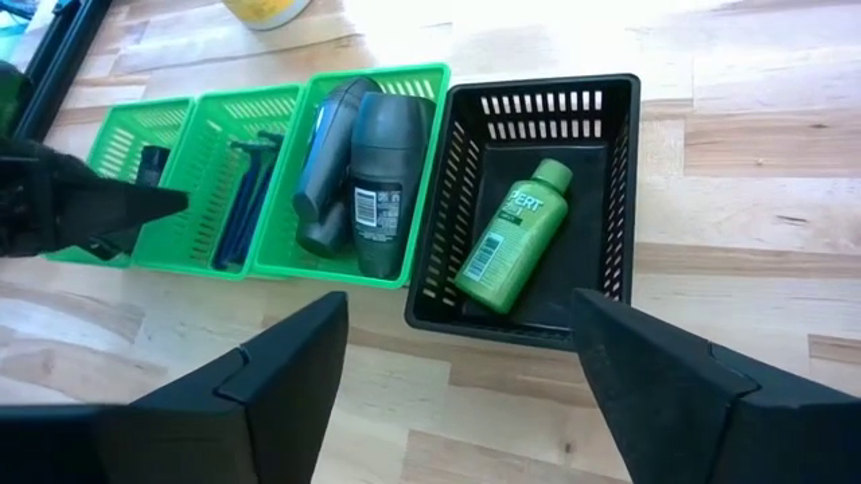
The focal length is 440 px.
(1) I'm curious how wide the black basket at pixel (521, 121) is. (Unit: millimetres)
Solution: 110 millimetres
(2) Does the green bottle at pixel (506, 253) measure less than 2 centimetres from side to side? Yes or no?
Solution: No
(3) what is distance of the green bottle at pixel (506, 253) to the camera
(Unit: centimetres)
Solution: 25.7 centimetres
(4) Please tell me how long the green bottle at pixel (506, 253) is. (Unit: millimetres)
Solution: 98 millimetres
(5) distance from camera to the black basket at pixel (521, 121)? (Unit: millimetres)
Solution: 288 millimetres
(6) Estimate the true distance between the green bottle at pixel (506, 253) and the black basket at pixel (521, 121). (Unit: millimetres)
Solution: 92 millimetres
